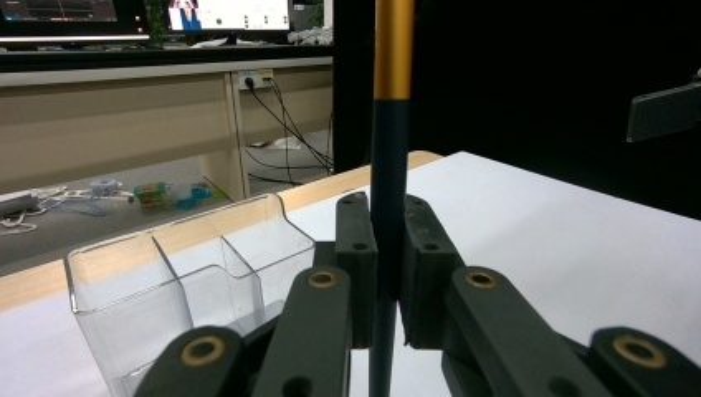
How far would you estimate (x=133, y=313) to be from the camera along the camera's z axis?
163 millimetres

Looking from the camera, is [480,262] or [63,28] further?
[63,28]

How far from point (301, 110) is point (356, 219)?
5.939 ft

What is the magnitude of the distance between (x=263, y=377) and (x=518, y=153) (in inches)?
49.58

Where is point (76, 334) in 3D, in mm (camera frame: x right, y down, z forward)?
(-208, 105, 271)

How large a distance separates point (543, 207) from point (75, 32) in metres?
1.875

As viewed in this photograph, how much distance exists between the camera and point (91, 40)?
1524mm

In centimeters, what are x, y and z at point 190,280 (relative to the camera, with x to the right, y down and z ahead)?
(-7.9, 4.1, 17.8)

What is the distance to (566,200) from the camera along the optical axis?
0.495 m

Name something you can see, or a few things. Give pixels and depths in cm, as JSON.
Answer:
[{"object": "dark pencil", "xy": [389, 156], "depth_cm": 8.9}]

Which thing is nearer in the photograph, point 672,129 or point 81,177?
point 672,129

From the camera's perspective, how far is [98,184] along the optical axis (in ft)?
6.917

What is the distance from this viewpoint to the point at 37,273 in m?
0.364

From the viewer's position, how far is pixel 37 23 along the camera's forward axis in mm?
1428

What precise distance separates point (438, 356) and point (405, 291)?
0.198 m

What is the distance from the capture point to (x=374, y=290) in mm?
80

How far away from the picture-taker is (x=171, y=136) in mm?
1537

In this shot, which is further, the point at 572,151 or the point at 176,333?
the point at 572,151
